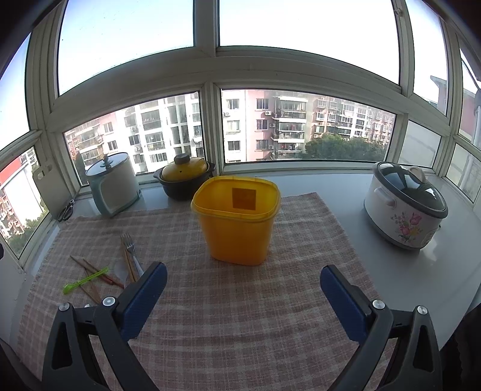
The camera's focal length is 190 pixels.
Q: Width across the yellow tub, please. Tell me briefly.
A: It measures about 134 mm.
Q: What is the depth value of the yellow tub? Tell me briefly.
A: I'd estimate 281 mm.
Q: depth from camera for the pink-and-beige checked cloth
Tell me briefly.
A: 263 mm from the camera.
